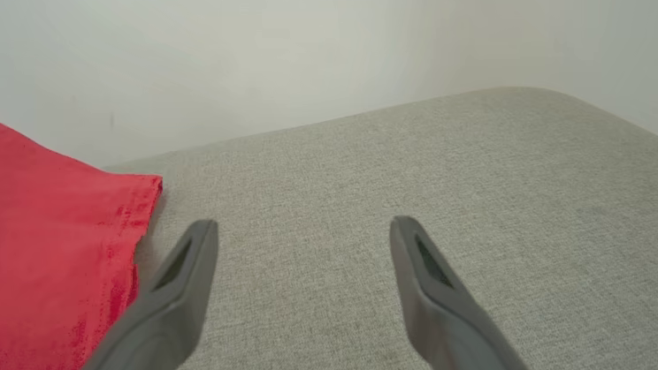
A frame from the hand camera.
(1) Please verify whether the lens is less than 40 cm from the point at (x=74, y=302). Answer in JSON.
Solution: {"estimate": true}
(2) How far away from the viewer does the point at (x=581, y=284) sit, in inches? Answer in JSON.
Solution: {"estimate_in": 8.2}
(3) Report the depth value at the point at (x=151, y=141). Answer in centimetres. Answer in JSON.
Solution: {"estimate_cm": 57.1}
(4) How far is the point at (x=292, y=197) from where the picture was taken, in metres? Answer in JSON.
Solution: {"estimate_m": 0.299}
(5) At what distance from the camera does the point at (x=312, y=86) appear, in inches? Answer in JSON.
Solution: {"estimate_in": 22.7}
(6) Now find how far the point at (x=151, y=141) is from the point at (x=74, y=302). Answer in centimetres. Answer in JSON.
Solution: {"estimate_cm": 37.3}
